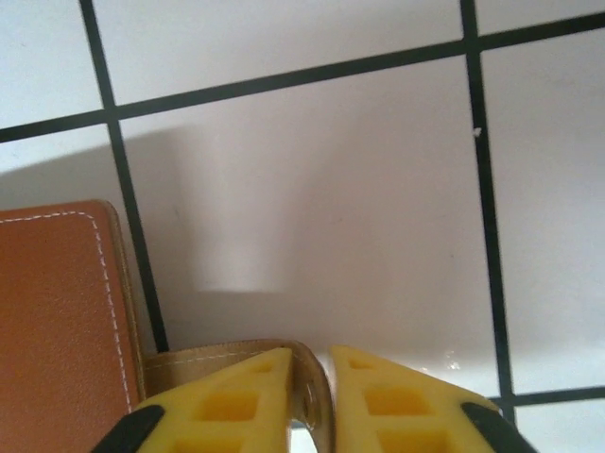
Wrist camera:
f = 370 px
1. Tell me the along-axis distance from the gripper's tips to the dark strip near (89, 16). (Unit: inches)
1.9 inches
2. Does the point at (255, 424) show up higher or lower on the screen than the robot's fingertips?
lower
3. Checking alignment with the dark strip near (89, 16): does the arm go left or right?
left
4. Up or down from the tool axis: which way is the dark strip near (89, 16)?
up
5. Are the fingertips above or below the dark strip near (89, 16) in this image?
below
